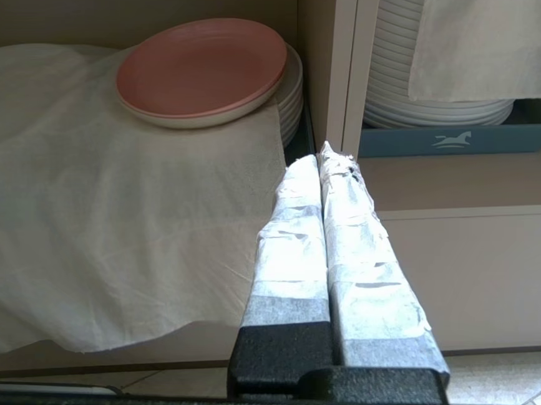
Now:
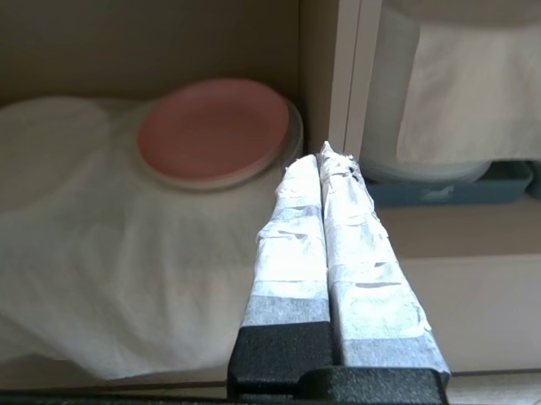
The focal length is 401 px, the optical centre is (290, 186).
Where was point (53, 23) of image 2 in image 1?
out of view
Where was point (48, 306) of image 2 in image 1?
[14, 266]
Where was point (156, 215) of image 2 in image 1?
[135, 158]
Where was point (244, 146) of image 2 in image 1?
[236, 84]
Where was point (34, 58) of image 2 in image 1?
[5, 2]
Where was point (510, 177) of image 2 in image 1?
[533, 122]
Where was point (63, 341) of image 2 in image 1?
[34, 308]
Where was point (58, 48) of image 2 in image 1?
out of view
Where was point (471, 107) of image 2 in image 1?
[495, 30]
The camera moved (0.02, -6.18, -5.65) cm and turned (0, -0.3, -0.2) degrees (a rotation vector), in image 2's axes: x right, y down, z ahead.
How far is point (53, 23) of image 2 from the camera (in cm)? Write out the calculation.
In image 1: out of view, so can't triangulate
Depth by eye ~ 58.3 cm
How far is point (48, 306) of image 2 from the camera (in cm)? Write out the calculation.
In image 1: (14, 266)
Lens distortion: small
With the camera's turn undone = (14, 266) rotated by (0, 0.3, 0.2) degrees = (17, 265)
Shift in y = 265 - 306 = -41 px
Pixels from centre = 265 - 186 = 79 px
Depth = (focal length * move down - pixels from centre * move ahead) / shift = (401 * (-6.18) - 79 * (-5.65)) / (-41) = (-2478.18 - (-446.35)) / (-41) = -2031.83 / (-41) = 49.6 cm
